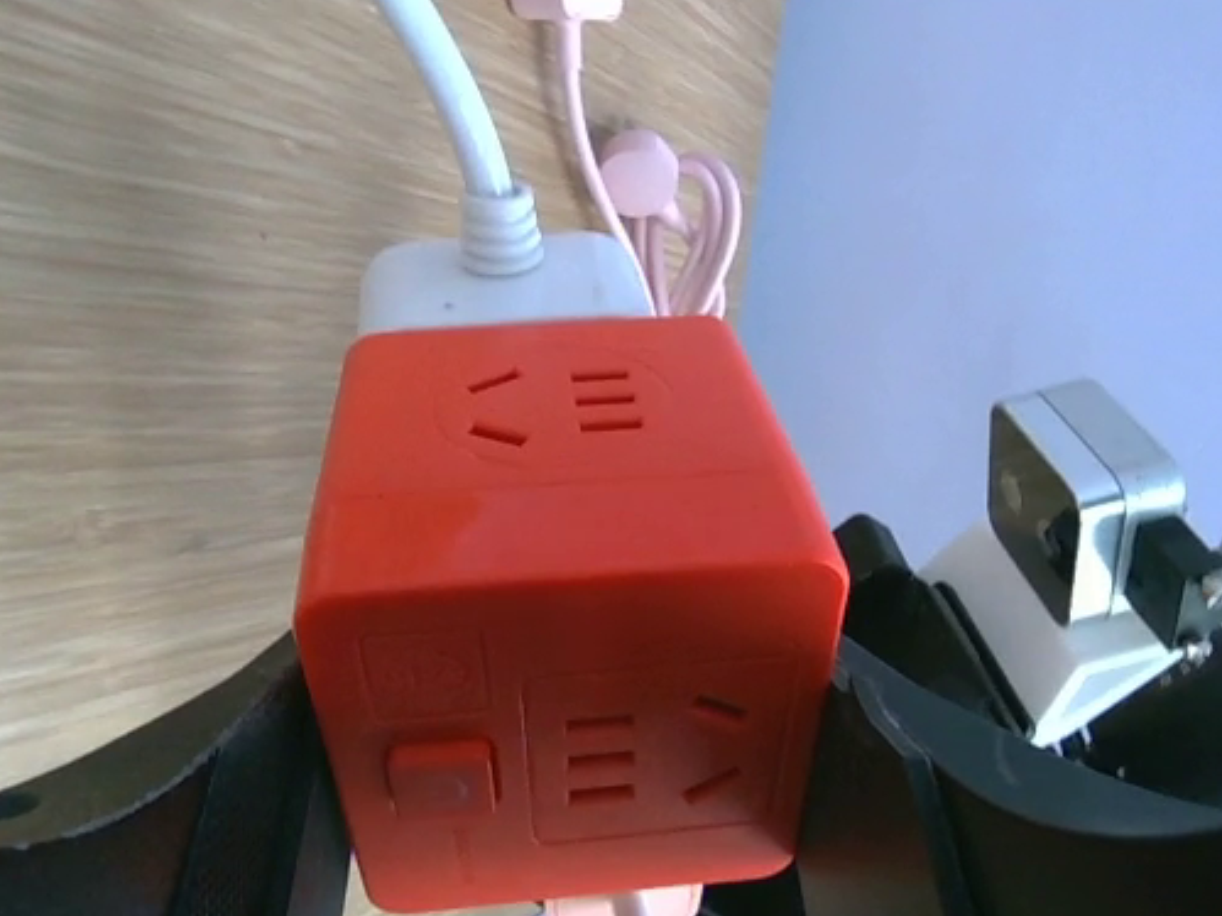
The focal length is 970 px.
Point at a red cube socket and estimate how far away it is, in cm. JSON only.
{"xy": [571, 598], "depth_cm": 9.9}
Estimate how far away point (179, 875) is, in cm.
7.6
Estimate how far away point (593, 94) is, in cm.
42.4
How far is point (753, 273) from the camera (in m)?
0.648
